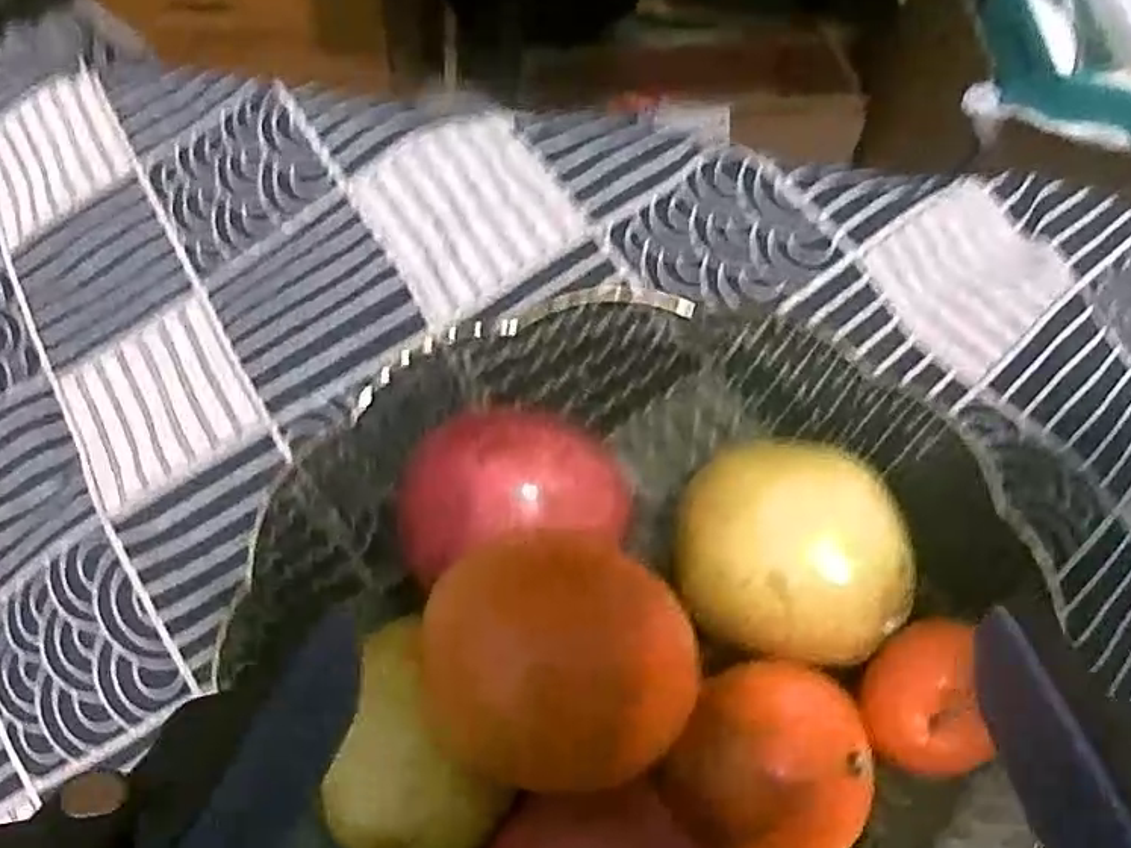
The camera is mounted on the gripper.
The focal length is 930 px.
Operator: Planning a pinch grasp: is the yellow fruit at (791,538) narrower than the 10 centimeters finger gap? (yes/no)
Robot: Yes
Operator: which one is more distant the yellow-green fruit at (405,804) or the yellow fruit at (791,538)
Answer in a sentence.
Robot: When the yellow-green fruit at (405,804) and the yellow fruit at (791,538) are compared by camera distance, the farther is the yellow fruit.
Operator: Tell me the distance from the viewpoint to the red apple at (497,470). Answer in a sentence.
Robot: The estimated depth of the red apple at (497,470) from the camera is 25.1 centimeters.
